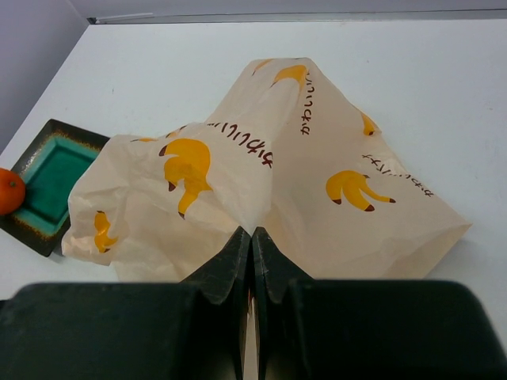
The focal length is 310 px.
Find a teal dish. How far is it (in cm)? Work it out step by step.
Pixel: (49, 176)
Edge pixels: (22, 241), (72, 126)
Size in pixels = √((72 − 22)² + (241 − 126)²) = 125 px
Real size ≈ 21.3 cm
Depth = focal length × real size / size in pixels = 310 × 21.3 / 125 = 52.8 cm
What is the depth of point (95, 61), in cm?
66.1
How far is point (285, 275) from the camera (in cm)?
8.4
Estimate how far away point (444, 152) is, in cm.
37.8
